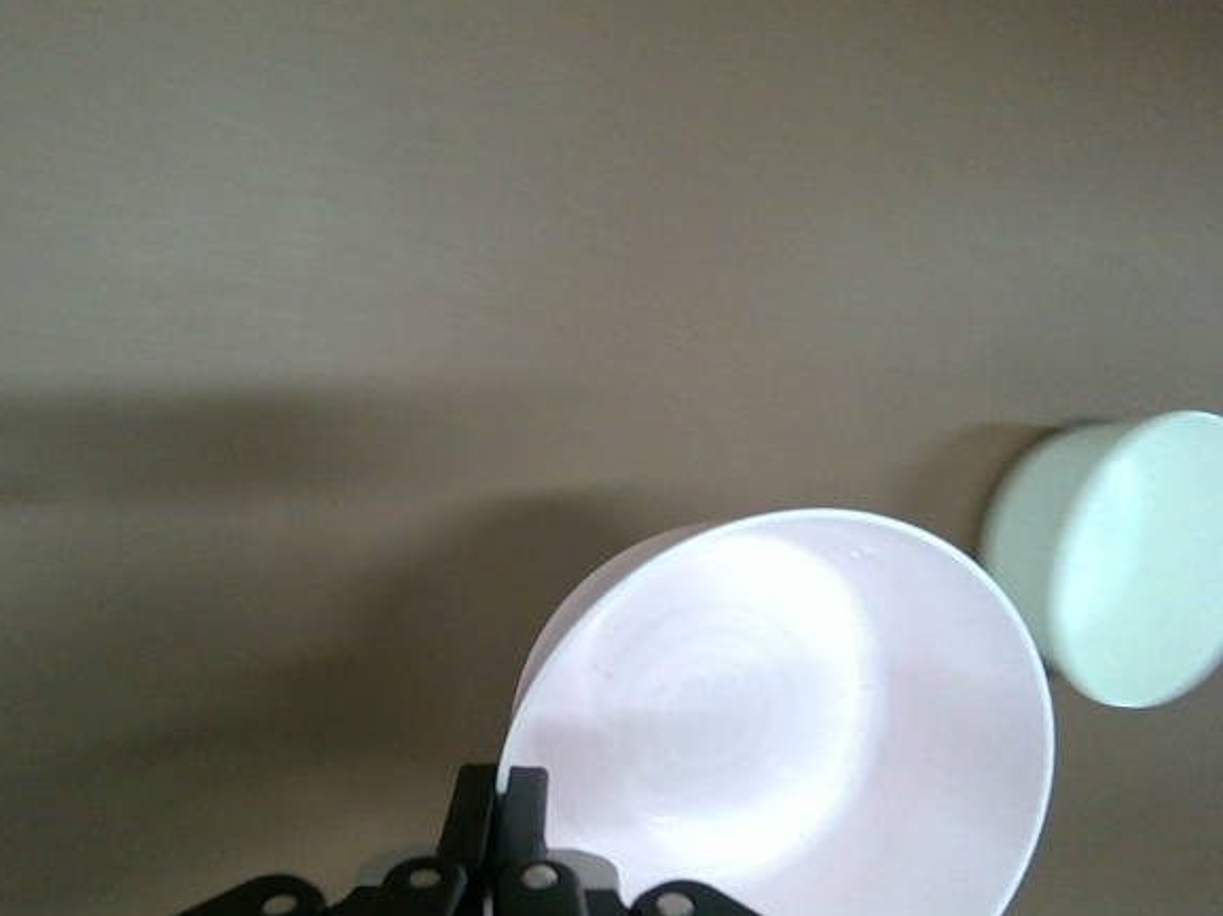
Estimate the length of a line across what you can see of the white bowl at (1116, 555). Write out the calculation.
Real span ~ 11.8 cm
Opposite edges: (1100, 424), (1100, 703)
Span in the image = 703 - 424 = 279 px
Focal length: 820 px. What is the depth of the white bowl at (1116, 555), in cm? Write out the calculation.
Depth = focal length * real span / span in the image = 820 * 11.8 / 279 = 34.7 cm
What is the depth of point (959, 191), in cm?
30.8
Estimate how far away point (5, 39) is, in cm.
20.3
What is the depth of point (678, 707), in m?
0.198
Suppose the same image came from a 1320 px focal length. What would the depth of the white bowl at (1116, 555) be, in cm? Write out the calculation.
Depth = focal length * real span / span in the image = 1320 * 11.8 / 279 = 55.8 cm
